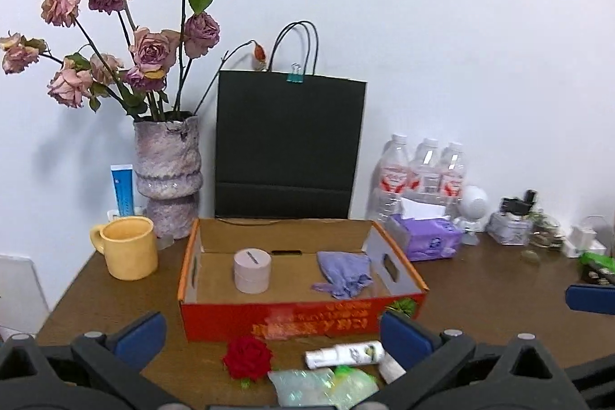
In which horizontal direction must the yellow mug be translated to be centred in the frame? Answer: Right.
Is the black paper bag near column 288, row 145 narrow enough for the robot's fingers, which open to 18 cm? (Y/N) Answer: N.
The orange cardboard box near column 300, row 321 remains still. In the picture, must the black paper bag near column 288, row 145 travel down or up to get to it? Answer: Down.
which way does the yellow mug need to move to get to the lilac pouch? left or right? Answer: Right.
Is the width of the pink round jar shorter than 11 cm? (Y/N) Answer: Y.
